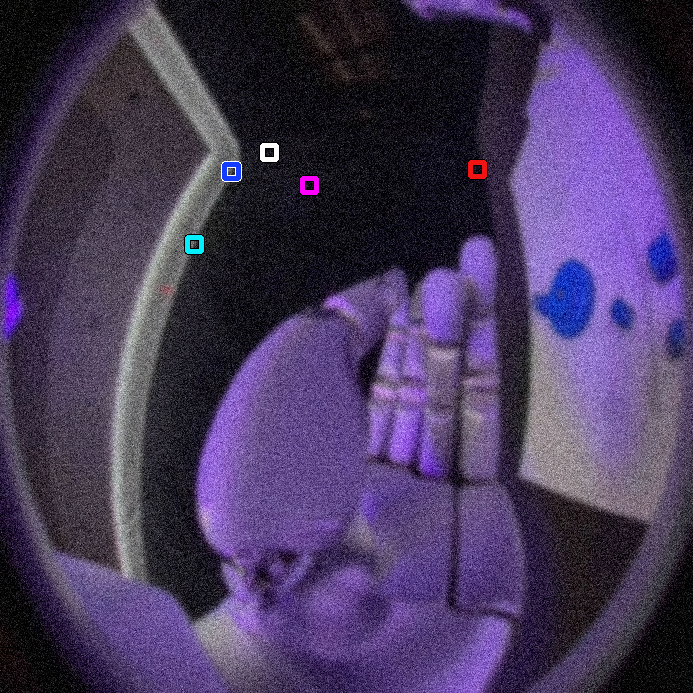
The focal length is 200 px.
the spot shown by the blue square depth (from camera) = 117.5 cm
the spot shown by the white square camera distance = 103.8 cm
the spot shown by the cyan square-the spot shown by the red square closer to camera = the spot shown by the red square
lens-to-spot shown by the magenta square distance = 86.4 cm
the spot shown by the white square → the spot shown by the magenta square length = 57.0 cm
